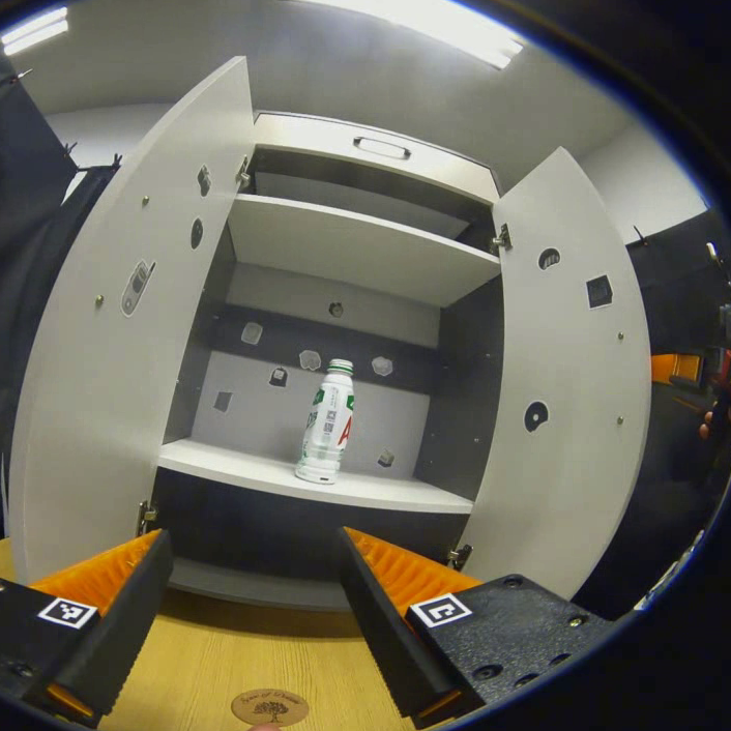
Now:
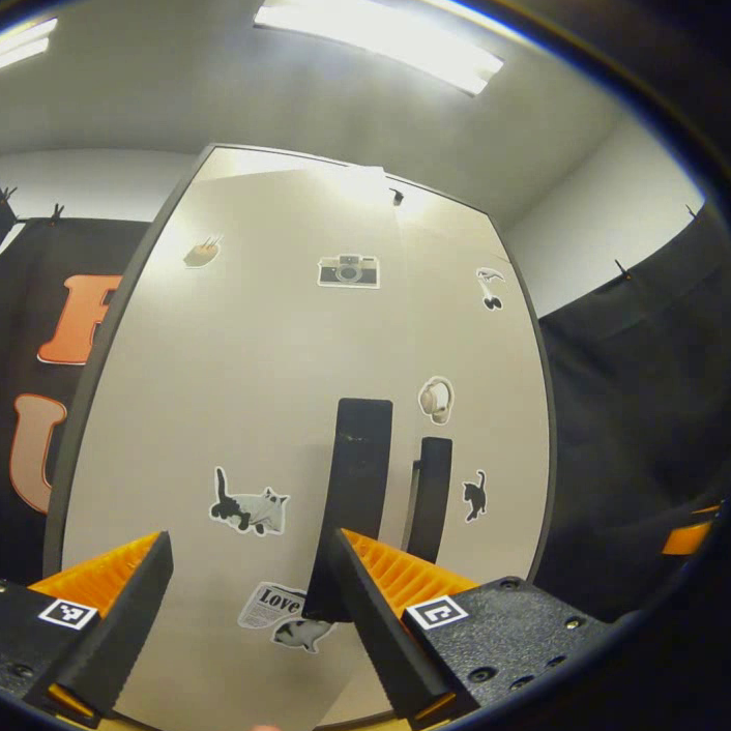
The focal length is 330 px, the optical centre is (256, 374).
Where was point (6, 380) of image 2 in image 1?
hidden
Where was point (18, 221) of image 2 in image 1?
[80, 169]
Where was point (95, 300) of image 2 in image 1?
hidden
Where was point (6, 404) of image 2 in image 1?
hidden
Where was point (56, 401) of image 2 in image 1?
hidden
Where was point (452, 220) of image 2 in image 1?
[454, 171]
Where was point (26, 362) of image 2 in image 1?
hidden
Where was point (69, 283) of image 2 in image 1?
hidden
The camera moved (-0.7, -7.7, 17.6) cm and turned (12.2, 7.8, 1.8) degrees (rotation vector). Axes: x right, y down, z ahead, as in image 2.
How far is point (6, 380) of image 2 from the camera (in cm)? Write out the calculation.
Match in image 1: hidden, so can't triangulate
Depth by eye ≈ 69.4 cm
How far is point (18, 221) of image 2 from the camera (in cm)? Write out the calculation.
Match in image 1: (80, 169)
Lens distortion: too large to triangulate
Depth by eye ≈ 89.2 cm
